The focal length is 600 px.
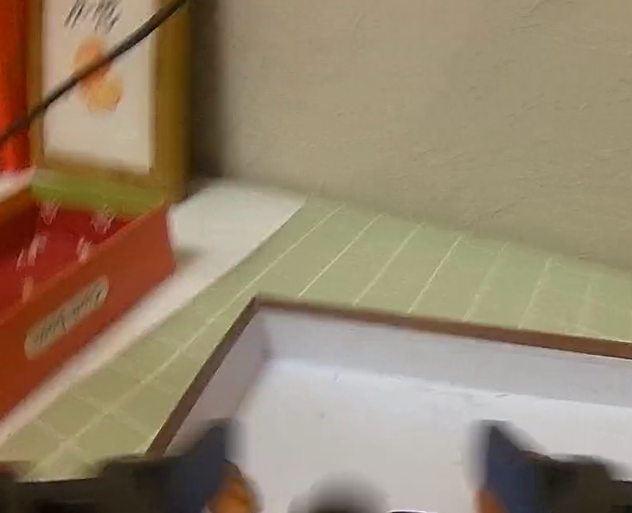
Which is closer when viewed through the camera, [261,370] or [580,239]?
[261,370]

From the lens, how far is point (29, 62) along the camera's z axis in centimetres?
65.2

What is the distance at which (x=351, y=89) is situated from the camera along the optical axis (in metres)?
0.53

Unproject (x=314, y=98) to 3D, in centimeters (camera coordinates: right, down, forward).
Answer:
(-0.3, -14.8, 55.4)

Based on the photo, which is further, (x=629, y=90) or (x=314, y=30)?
(x=314, y=30)

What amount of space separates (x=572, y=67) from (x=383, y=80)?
0.17m

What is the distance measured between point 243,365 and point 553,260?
26.7 centimetres

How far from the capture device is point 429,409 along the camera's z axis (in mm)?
326

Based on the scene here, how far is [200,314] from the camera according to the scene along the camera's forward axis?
1.368 feet

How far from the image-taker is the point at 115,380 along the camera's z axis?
1.169ft

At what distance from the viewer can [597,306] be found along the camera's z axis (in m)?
0.40

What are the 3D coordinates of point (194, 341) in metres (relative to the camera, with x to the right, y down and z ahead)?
(-0.081, 0.055, 0.389)

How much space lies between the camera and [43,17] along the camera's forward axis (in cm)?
61.7

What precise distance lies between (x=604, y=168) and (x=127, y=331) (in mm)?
386

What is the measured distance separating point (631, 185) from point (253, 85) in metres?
0.36

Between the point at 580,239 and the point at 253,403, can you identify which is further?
the point at 580,239

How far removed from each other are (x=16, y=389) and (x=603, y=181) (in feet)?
1.50

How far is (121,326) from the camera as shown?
16.08 inches

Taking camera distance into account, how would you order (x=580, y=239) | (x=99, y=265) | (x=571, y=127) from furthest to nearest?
(x=580, y=239) → (x=571, y=127) → (x=99, y=265)

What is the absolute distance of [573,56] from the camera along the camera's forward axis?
421mm

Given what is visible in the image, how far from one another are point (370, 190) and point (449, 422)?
0.967 ft

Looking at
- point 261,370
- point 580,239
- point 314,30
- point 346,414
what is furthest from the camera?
point 314,30

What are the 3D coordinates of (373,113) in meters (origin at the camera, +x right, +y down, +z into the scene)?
(0.050, -0.129, 0.531)
